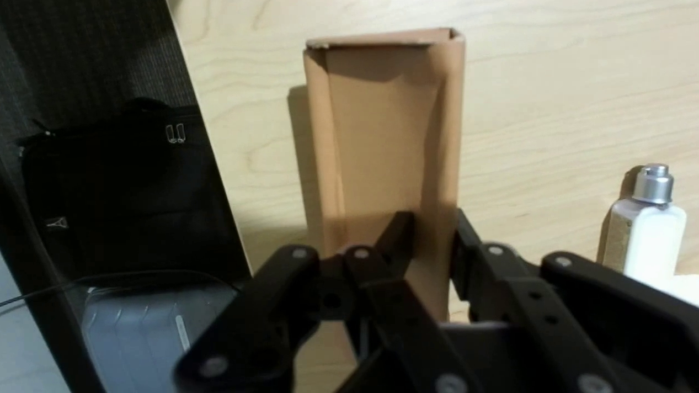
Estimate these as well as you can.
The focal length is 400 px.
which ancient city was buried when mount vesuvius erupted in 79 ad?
pompeii was buried by the eruption, along with nearby herculaneum.
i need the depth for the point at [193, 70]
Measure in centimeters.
21.3
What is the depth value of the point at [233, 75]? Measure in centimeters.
21.6
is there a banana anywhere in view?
no, there isn't one
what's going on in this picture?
a black gripper is reaching toward an open cardboard box on a light wooden surface, with a small bottle to the right and dark bags down on the left.
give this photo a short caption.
gripper over an open cardboard box
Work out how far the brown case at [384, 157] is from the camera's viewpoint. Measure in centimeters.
15.9
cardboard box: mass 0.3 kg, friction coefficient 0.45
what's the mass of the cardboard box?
the cardboard box has a mass of 0.3 kg.
